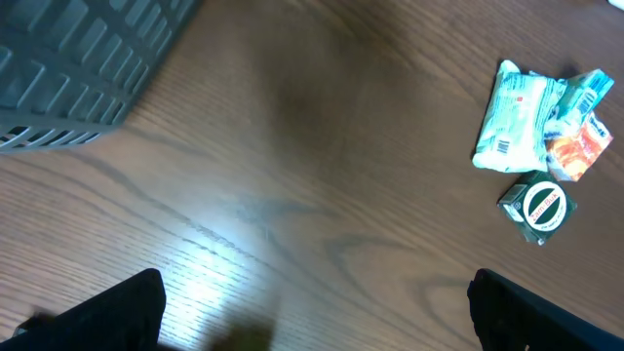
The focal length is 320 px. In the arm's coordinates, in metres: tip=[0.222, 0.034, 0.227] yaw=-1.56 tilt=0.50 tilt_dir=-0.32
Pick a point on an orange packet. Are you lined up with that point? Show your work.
Orange packet: pixel (577, 146)
Spot straight below the gripper: (273, 210)
Error right in the image ≈ 0.335 m
Error up in the image ≈ 0.072 m
Image right, in the arm's axes = (cos(yaw), sin(yaw)) = (cos(-1.56), sin(-1.56)) = (0.011, -1.000)
Image up, in the arm's axes = (-sin(yaw), cos(yaw)) = (1.000, 0.011)
Move = error right × image right + error up × image up = 0.335 × (0.011, -1.000) + 0.072 × (1.000, 0.011) = (0.076, -0.334) m
New position = tip + move = (0.222, 0.034) + (0.076, -0.334) = (0.298, -0.300) m
Length of the move = √(0.076² + (-0.334)²) = 0.343 m
Lined up (within 0.02 m)? 0.343 ≥ 0.02, so no
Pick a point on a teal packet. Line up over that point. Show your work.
Teal packet: pixel (516, 123)
Spot straight below the gripper: (273, 210)
Error right in the image ≈ 0.259 m
Error up in the image ≈ 0.096 m
Image right, in the arm's axes = (cos(yaw), sin(yaw)) = (cos(-1.56), sin(-1.56)) = (0.011, -1.000)
Image up, in the arm's axes = (-sin(yaw), cos(yaw)) = (1.000, 0.011)
Move = error right × image right + error up × image up = 0.259 × (0.011, -1.000) + 0.096 × (1.000, 0.011) = (0.099, -0.258) m
New position = tip + move = (0.222, 0.034) + (0.099, -0.258) = (0.321, -0.224) m
Length of the move = √(0.099² + (-0.258)²) = 0.276 m
Lined up to begin with (within 0.02 m)? 0.276 ≥ 0.02, so no
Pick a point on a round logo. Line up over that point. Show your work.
Round logo: pixel (538, 207)
Spot straight below the gripper: (273, 210)
Error right in the image ≈ 0.294 m
Error up in the image ≈ 0.004 m
Image right, in the arm's axes = (cos(yaw), sin(yaw)) = (cos(-1.56), sin(-1.56)) = (0.011, -1.000)
Image up, in the arm's axes = (-sin(yaw), cos(yaw)) = (1.000, 0.011)
Move = error right × image right + error up × image up = 0.294 × (0.011, -1.000) + 0.004 × (1.000, 0.011) = (0.007, -0.294) m
New position = tip + move = (0.222, 0.034) + (0.007, -0.294) = (0.229, -0.260) m
Length of the move = √(0.007² + (-0.294)²) = 0.294 m
Lined up to begin with (within 0.02 m)? 0.294 ≥ 0.02, so no
